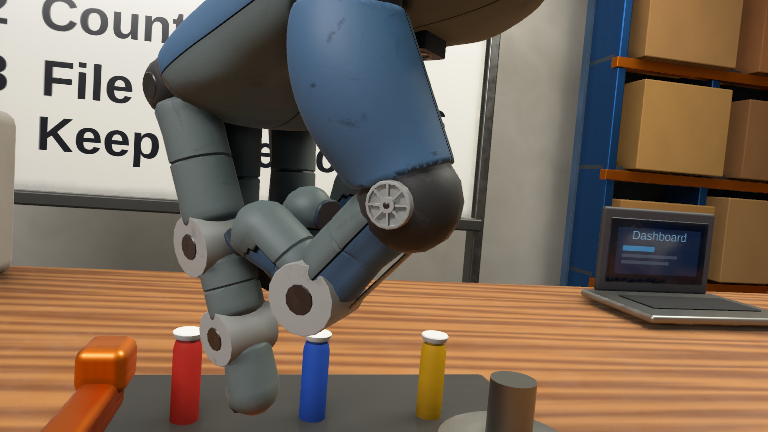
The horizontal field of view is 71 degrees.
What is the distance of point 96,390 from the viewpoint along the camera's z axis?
419 millimetres

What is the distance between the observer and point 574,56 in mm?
3726

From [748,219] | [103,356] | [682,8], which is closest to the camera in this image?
[103,356]

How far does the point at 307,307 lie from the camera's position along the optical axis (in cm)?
20.3

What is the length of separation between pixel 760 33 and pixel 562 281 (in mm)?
1893

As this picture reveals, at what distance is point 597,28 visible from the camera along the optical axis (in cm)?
334.4

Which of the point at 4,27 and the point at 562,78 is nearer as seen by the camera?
the point at 4,27

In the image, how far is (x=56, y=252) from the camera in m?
3.159

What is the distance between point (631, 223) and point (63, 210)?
3.087 metres

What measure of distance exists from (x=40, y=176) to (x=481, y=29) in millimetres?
2306

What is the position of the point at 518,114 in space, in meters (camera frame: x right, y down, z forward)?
(0.921, -0.695, 3.677)

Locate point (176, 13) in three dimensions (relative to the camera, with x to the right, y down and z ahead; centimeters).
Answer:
(-82.4, -80.4, 213.3)

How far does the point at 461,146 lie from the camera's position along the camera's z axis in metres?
2.419

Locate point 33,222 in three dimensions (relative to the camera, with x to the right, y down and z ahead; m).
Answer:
(-2.037, 0.038, 3.122)

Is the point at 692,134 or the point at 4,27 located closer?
the point at 4,27

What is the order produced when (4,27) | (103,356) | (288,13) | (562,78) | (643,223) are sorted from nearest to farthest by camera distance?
(288,13)
(103,356)
(643,223)
(4,27)
(562,78)

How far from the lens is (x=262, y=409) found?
0.231 m

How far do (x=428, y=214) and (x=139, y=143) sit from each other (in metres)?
2.220

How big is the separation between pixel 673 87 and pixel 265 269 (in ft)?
11.341

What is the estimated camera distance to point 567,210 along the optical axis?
3516mm

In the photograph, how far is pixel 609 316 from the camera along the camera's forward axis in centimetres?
117.0

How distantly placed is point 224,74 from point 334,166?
65mm
